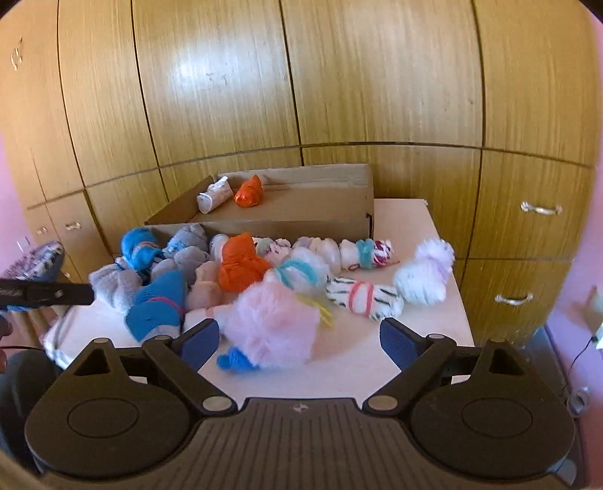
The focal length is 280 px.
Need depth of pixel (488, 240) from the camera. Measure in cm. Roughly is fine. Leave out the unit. 50
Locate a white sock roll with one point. (215, 197)
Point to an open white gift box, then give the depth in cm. open white gift box not visible
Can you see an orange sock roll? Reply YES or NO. YES
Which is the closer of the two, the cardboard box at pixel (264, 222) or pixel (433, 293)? pixel (433, 293)
